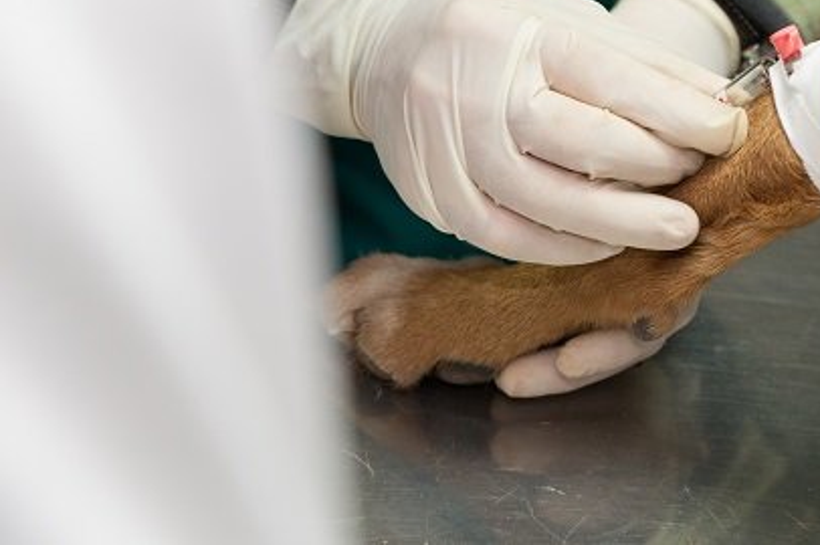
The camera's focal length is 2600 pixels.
Calculate the distance from the white latex glove at (501, 103) to the white bandage wrap at (814, 124). Report lengths in cm.
Answer: Approx. 11.7 cm
Depth to the white latex glove at (501, 103), please. Report lengths in cm.
Answer: Approx. 97.2 cm
